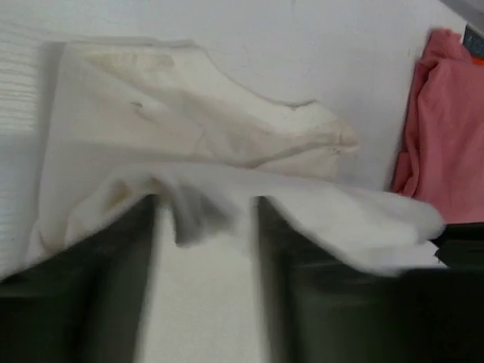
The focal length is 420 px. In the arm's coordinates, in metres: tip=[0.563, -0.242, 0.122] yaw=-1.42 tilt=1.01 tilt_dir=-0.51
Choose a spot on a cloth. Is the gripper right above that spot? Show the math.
Cloth: at (477, 126)
Where the gripper would land: (85, 169)
Gap right in the picture ≈ 0.424 m
Gap up in the picture ≈ 0.003 m
Picture right, in the arm's axes = (cos(yaw), sin(yaw)) = (cos(-1.42), sin(-1.42)) = (0.150, -0.989)
Picture up, in the arm's axes = (-sin(yaw), cos(yaw)) = (0.989, 0.150)
Move = gap right × picture right + gap up × picture up = 0.424 × (0.150, -0.989) + 0.003 × (0.989, 0.150) = (0.067, -0.419) m
New position = tip + move = (0.563, -0.242) + (0.067, -0.419) = (0.630, -0.661) m
Length of the move = √(0.067² + (-0.419)²) = 0.424 m
Lined up (within 0.02 m)? 0.424 ≥ 0.02, so no
